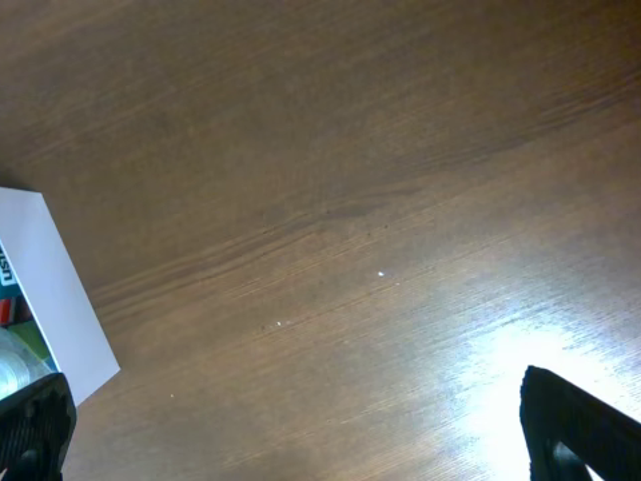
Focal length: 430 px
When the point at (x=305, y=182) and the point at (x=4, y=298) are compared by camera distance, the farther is the point at (x=305, y=182).
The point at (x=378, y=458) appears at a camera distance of 43 cm.
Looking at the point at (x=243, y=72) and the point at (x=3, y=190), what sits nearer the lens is the point at (x=3, y=190).
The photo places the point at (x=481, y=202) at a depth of 43 cm.
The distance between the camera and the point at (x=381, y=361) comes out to 43 cm.
